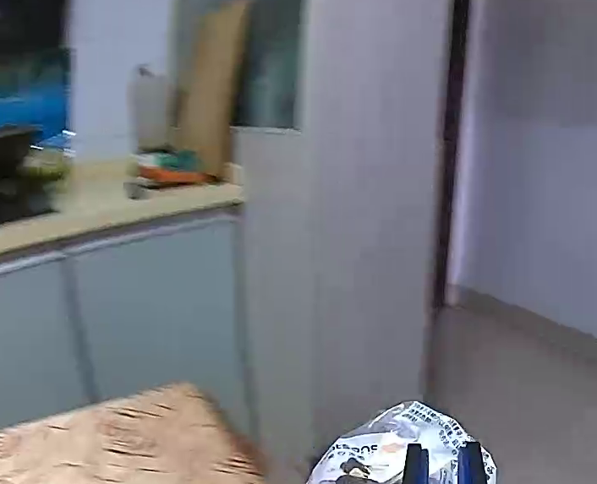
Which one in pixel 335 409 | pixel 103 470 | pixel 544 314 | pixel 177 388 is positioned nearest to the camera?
pixel 103 470

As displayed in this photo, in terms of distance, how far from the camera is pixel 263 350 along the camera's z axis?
45.38 inches

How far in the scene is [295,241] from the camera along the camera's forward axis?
966 mm

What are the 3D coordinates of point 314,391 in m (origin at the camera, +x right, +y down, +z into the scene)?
(0.028, 0.295, 1.009)

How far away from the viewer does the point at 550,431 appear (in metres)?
1.434

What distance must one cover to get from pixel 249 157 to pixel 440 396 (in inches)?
43.21

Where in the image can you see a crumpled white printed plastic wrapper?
(365, 469)

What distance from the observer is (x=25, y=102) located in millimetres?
1312

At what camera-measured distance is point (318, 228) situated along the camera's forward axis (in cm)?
92.8

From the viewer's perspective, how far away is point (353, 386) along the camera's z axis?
106.3 cm

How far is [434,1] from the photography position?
3.085ft

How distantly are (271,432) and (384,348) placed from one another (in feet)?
1.205

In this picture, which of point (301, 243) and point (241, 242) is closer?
point (301, 243)

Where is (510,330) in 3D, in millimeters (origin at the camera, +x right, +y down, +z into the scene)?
(940, 387, 2165)

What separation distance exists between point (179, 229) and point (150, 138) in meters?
0.508

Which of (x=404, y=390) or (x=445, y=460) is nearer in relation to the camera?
(x=445, y=460)

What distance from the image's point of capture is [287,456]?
1.171 meters

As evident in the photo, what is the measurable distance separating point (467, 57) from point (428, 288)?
1515mm
